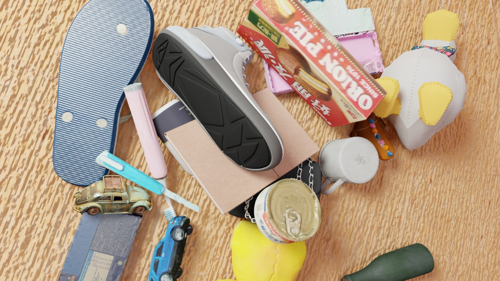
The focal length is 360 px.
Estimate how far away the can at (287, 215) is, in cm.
49.6
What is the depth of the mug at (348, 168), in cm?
63.0
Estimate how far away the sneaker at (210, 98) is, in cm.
54.0
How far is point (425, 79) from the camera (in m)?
0.577
